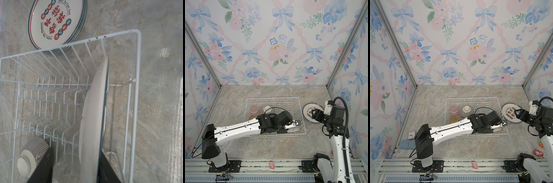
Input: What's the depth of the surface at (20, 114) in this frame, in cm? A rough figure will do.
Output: 36cm.
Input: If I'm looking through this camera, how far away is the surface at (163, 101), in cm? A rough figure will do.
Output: 24cm.
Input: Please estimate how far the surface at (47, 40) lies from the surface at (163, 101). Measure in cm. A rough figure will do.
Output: 34cm.
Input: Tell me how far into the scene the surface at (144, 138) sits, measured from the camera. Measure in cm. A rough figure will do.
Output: 24cm.
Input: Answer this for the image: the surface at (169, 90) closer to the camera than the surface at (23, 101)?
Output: Yes.
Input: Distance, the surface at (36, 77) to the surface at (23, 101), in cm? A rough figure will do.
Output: 11cm.
